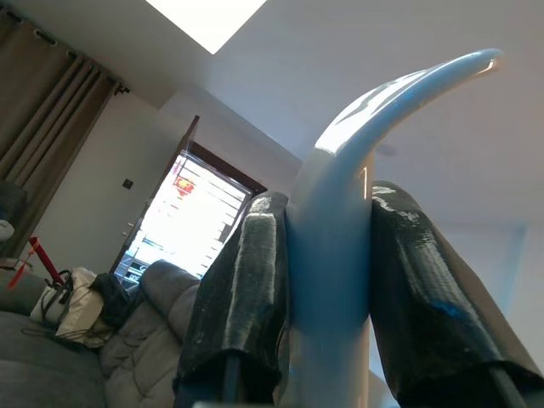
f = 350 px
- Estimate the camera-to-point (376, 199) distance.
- 7.7 cm
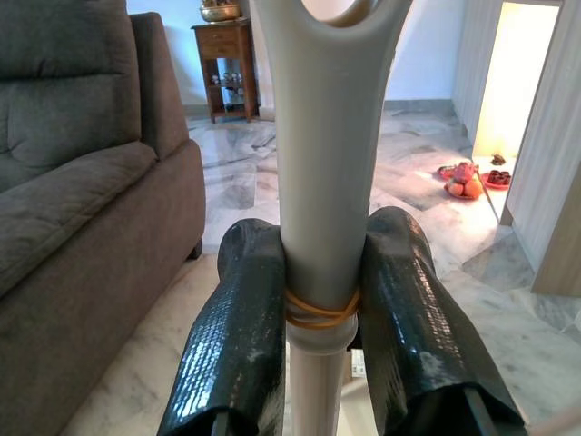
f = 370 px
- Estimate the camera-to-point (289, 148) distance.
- 7.2 cm
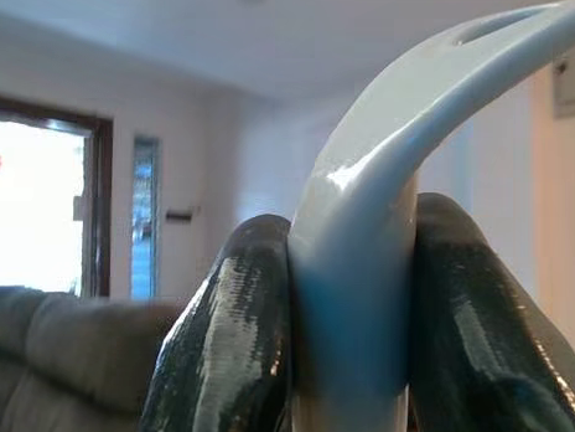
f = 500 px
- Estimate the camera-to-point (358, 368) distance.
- 7.8 cm
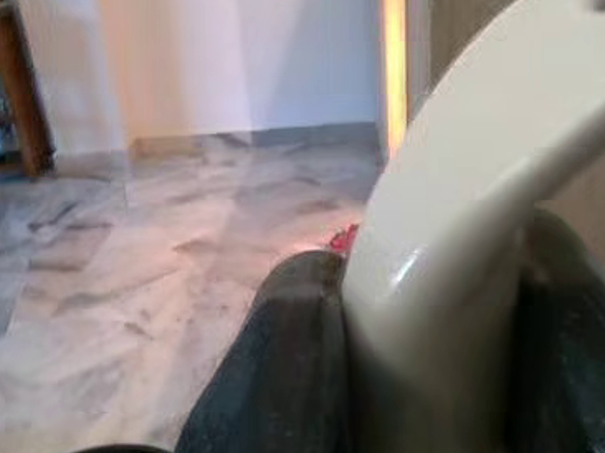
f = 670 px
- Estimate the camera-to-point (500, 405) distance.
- 7.4 cm
